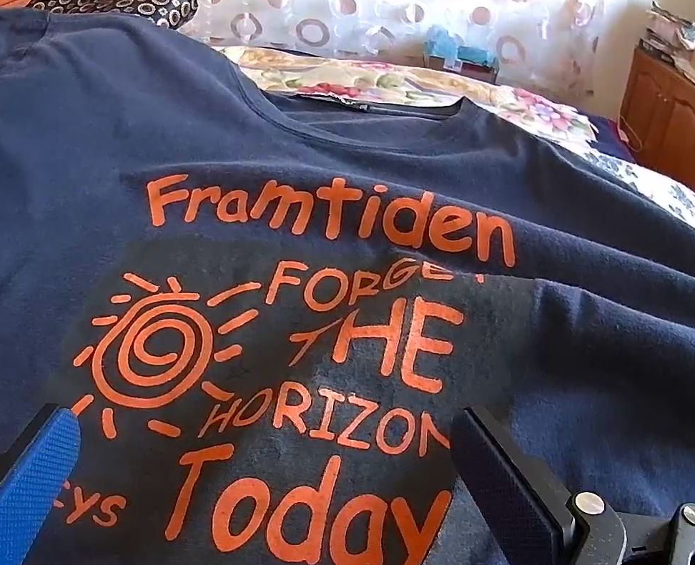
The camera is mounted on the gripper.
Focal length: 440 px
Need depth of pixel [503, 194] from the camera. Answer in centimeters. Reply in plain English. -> Pixel [503, 194] lies at roughly 25.4cm from the camera.
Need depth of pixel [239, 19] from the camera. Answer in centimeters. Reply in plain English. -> Pixel [239, 19] lies at roughly 190.0cm from the camera.
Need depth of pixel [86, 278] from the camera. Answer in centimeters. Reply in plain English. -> Pixel [86, 278] lies at roughly 18.7cm from the camera.
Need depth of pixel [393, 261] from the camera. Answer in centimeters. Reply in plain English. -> Pixel [393, 261] lies at roughly 20.9cm from the camera.
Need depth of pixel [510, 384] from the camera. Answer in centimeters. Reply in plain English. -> Pixel [510, 384] lies at roughly 15.8cm from the camera.
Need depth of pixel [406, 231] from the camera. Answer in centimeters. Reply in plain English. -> Pixel [406, 231] lies at roughly 21.8cm from the camera.
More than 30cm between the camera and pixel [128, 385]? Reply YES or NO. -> NO.
